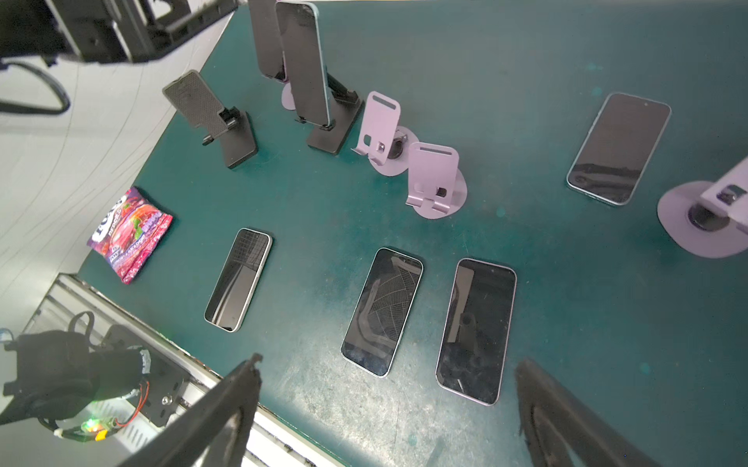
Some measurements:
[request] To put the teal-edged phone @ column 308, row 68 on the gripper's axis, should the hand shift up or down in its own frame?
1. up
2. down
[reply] 1. up
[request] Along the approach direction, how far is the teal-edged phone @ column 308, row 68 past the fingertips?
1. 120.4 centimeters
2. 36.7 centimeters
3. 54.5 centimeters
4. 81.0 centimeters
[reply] 2. 36.7 centimeters
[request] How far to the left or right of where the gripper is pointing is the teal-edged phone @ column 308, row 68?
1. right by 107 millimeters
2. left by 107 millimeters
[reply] 2. left by 107 millimeters
